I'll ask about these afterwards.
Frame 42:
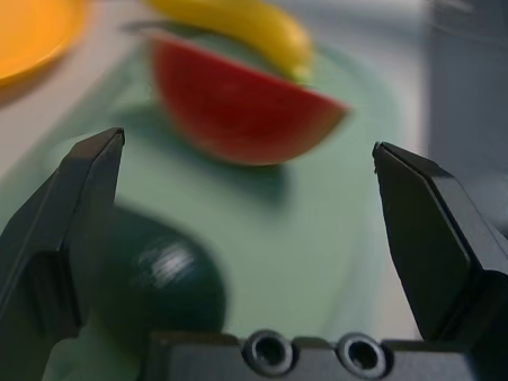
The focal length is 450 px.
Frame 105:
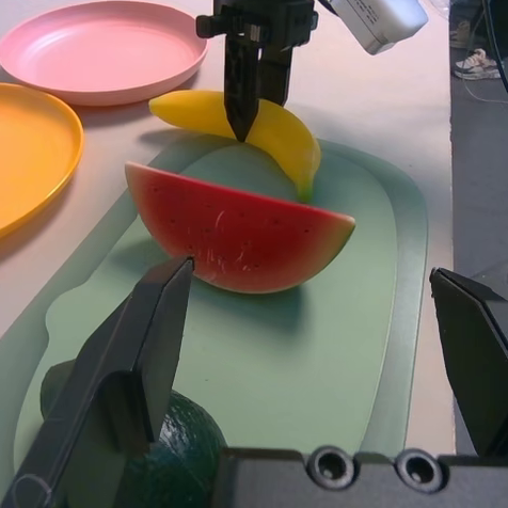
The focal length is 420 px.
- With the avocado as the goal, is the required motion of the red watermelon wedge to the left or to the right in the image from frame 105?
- Left
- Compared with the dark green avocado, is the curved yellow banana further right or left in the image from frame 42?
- Right
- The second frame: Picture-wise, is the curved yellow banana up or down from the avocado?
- Up
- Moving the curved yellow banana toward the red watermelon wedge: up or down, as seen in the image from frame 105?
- Down
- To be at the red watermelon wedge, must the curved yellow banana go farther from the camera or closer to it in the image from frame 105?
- Closer
